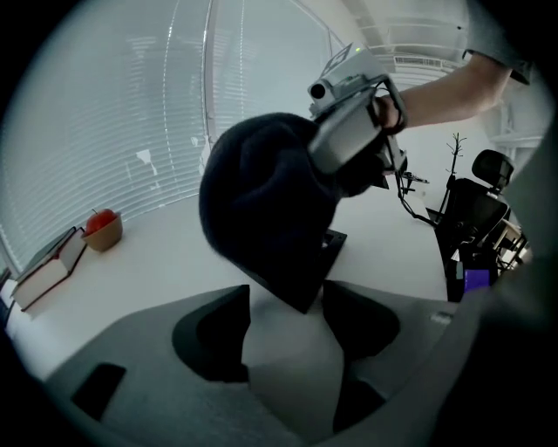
**Question:** checking depth order, the spot at pixel x=328, y=337 or the spot at pixel x=349, y=264 nearer the camera?
**Answer:** The spot at pixel x=328, y=337.

**Question:** What's the camera's distance to the spot at pixel x=391, y=133? [centimetres]
**Answer:** Roughly 11.3 centimetres.

**Question:** Distance of the spot at pixel x=295, y=316 from the lens? [centimetres]
**Answer:** Roughly 10.1 centimetres.

**Question:** I'm trying to figure out how much farther back the spot at pixel x=377, y=193 is than the spot at pixel x=394, y=257. Any idea? [centimetres]
**Answer:** Roughly 25.9 centimetres.

**Question:** What's the range from the camera to the spot at pixel x=258, y=337? [centimetres]
**Answer:** Roughly 8.4 centimetres.

